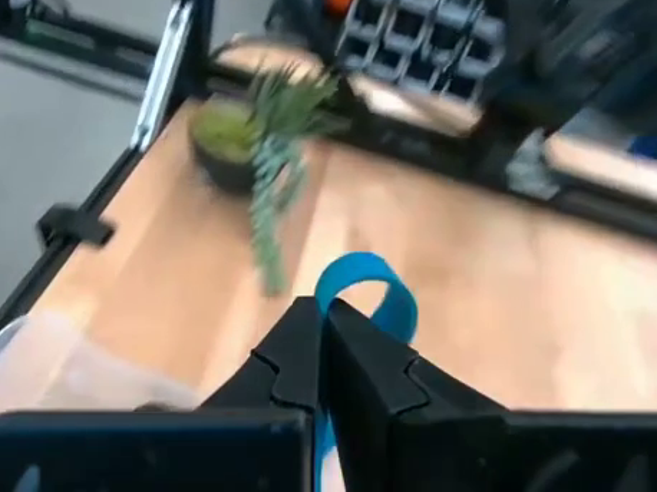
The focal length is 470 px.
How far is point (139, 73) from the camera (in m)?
0.54
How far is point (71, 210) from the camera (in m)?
0.40
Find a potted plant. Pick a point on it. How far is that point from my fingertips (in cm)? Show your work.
Where the fingertips would meet: at (317, 315), depth ~ 10.9 cm
Potted plant: at (248, 134), depth ~ 40.4 cm
Ahead = object depth - fingertip depth = 40.4 - 10.9 = 29.5 cm
Right of the fingertips ~ -3.1 cm
Down from the fingertips ~ -10.7 cm
Straight-line distance = sqrt(ahead**2 + right**2 + down**2) = sqrt(29.5**2 + (-3.1)**2 + (-10.7)**2) = 31.5 cm
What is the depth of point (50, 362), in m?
0.32
